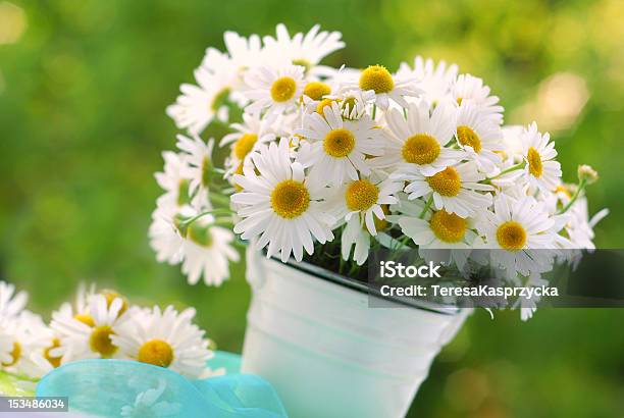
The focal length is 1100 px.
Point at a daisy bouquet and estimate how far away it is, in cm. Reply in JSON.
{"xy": [357, 165], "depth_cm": 39.3}
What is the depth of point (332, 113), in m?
0.40
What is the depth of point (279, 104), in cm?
42.2
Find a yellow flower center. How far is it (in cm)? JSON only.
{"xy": [290, 199], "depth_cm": 39.7}
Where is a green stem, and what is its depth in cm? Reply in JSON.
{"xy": [506, 171], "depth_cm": 40.6}
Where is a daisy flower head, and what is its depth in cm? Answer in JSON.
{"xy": [280, 205], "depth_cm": 39.7}
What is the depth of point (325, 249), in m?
0.43
